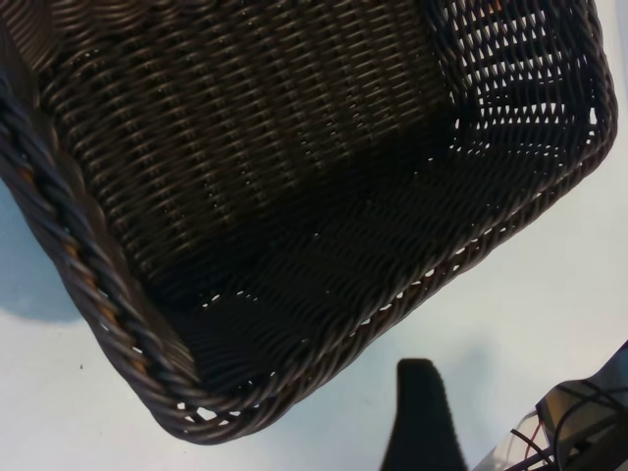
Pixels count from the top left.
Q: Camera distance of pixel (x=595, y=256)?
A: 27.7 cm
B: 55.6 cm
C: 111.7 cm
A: B
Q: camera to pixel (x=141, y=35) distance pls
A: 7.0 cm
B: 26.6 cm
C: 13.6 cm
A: B
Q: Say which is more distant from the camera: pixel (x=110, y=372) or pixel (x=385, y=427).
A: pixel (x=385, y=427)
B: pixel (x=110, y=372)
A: A
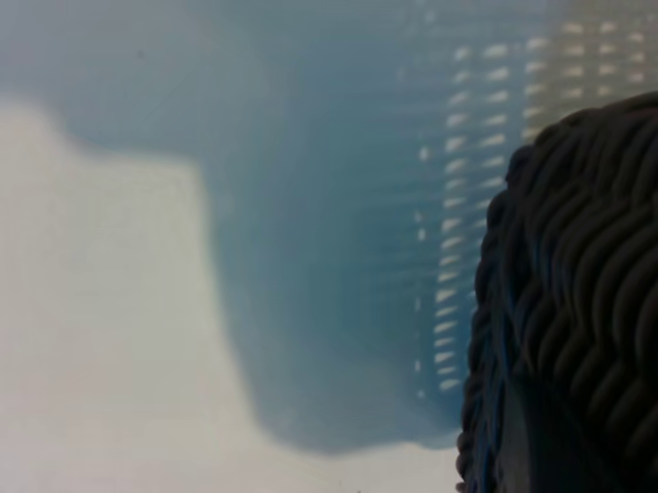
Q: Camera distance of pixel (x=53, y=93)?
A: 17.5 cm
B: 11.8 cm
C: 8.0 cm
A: B
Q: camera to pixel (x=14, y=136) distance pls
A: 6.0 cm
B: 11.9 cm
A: B
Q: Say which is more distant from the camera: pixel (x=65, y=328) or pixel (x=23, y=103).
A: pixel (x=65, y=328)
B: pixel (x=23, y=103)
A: A
